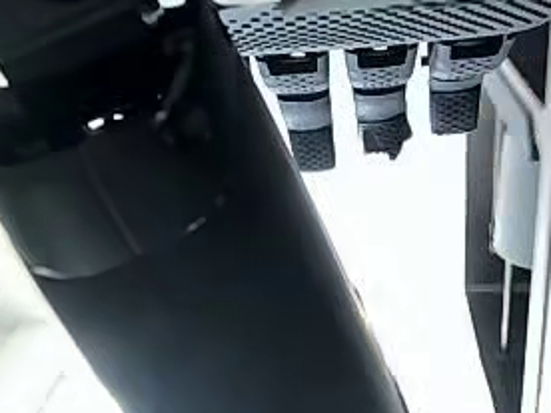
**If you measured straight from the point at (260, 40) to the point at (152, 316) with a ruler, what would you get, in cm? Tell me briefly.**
approx 5 cm

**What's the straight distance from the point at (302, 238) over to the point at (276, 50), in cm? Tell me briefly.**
Around 5 cm, point to point.

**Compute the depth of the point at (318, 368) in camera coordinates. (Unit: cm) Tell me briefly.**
Estimated at 8 cm.

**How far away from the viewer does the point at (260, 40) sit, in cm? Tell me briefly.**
About 10 cm.

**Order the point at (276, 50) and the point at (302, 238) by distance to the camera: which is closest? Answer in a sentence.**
The point at (302, 238) is closer.

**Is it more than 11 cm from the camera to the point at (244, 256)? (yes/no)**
No

